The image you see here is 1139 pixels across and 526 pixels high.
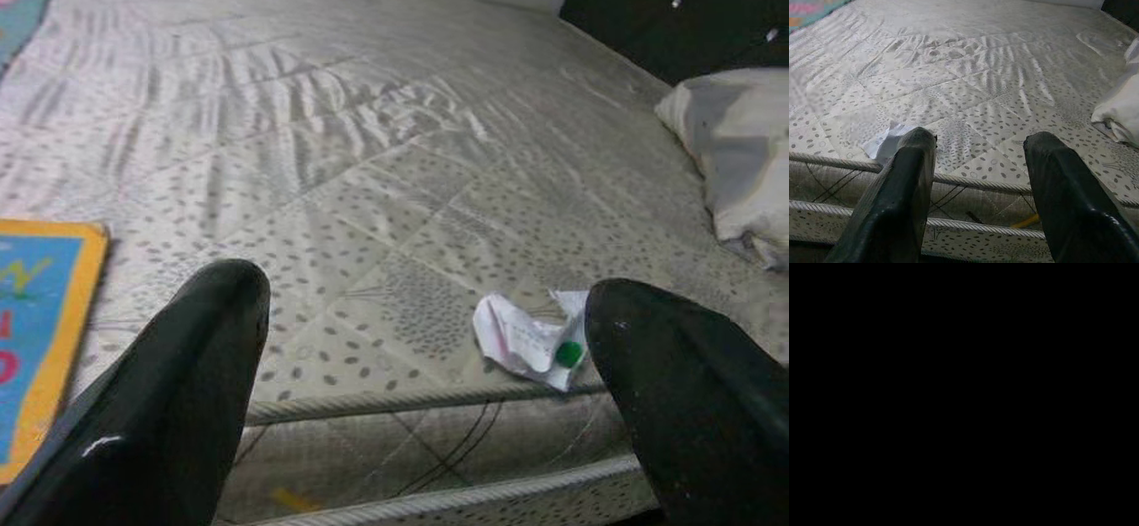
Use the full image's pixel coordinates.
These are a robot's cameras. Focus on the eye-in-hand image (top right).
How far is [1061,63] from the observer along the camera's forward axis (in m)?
0.65

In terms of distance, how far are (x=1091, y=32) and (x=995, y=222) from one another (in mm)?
959

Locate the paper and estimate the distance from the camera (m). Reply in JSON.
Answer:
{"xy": [886, 142], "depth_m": 0.287}

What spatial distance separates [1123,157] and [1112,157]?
22 millimetres

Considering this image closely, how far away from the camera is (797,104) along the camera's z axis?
38.6cm

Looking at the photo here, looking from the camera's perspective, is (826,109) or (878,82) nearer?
(826,109)

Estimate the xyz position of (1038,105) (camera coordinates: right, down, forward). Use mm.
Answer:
(158, -51, 465)

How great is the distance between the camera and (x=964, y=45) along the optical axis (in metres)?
0.66

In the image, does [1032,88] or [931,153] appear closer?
[931,153]

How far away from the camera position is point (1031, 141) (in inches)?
3.83

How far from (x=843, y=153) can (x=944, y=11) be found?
783mm

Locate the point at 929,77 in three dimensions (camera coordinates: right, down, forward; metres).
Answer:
(-0.076, -0.117, 0.497)

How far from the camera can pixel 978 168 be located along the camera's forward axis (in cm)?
32.3

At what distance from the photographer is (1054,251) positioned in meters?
0.07

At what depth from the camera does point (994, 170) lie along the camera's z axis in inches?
12.79

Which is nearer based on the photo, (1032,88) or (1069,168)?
(1069,168)

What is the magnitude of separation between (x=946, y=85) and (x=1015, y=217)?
0.974ft

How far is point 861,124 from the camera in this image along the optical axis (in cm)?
36.5
